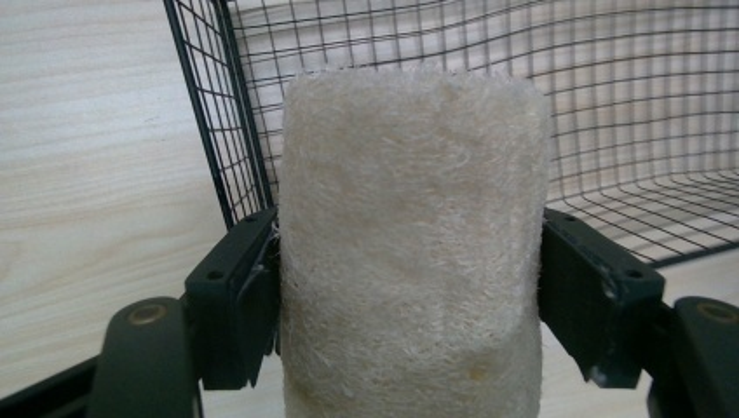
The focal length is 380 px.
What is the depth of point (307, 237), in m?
0.077
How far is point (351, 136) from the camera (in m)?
0.070
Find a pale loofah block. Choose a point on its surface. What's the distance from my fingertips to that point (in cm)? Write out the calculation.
Where the fingertips would meet: pixel (401, 234), depth ≈ 11.4 cm
Pale loofah block: pixel (413, 175), depth ≈ 7.0 cm
Forward = object depth − fingertip depth = 7.0 − 11.4 = -4.4 cm
Right of the fingertips ≈ -0.1 cm
Down from the fingertips ≈ -1.4 cm
Total distance = √(forward² + right² + down²) = √((-4.4)² + (-0.1)² + (-1.4)²) = 4.6 cm
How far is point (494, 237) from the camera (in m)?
0.074
